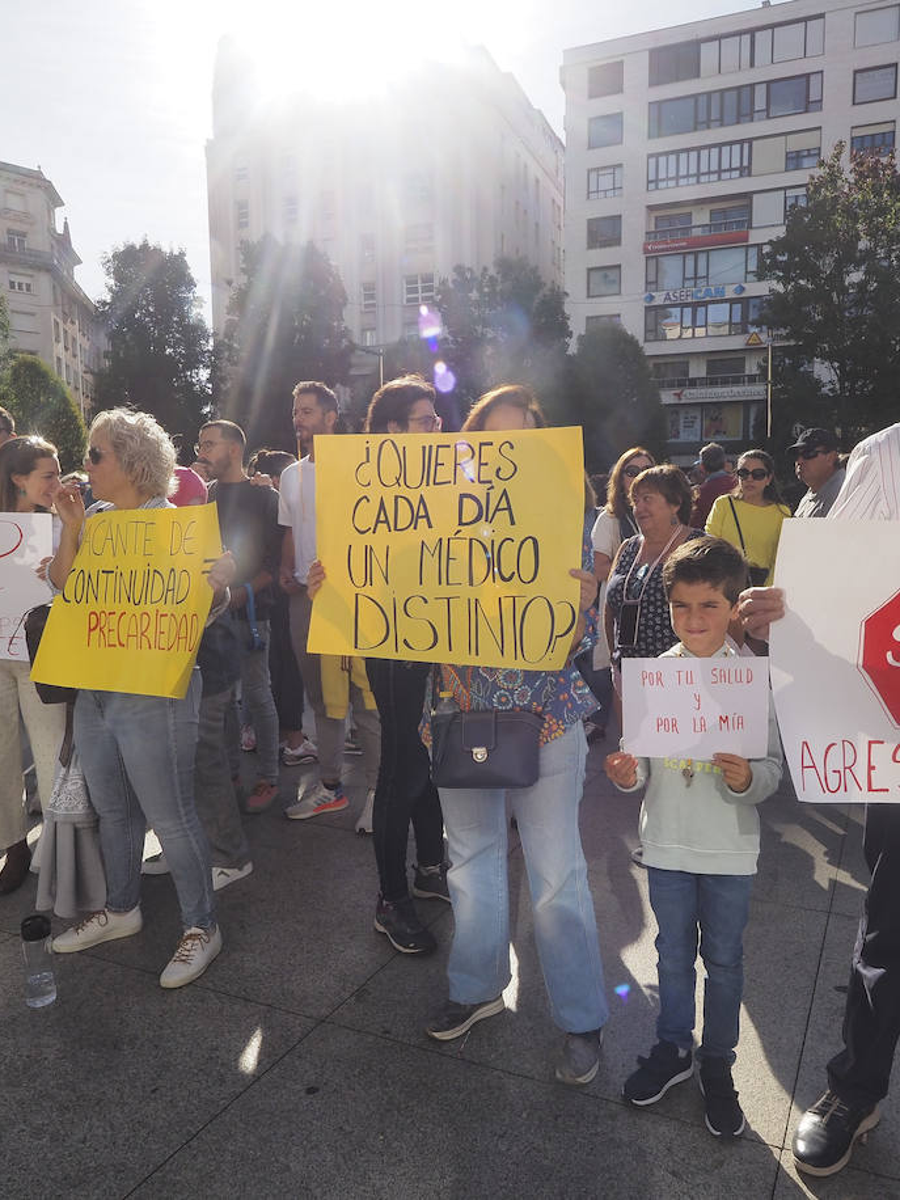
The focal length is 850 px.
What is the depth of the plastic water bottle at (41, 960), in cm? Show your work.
Endpoints: (35, 912), (42, 1008)
True span ≈ 34.5 cm
Apparent span = √((42 - 35)² + (1008 - 912)²) = 96 px
Distance = focal length × true span / apparent span = 850 × 34.5 / 96 = 305.5 cm
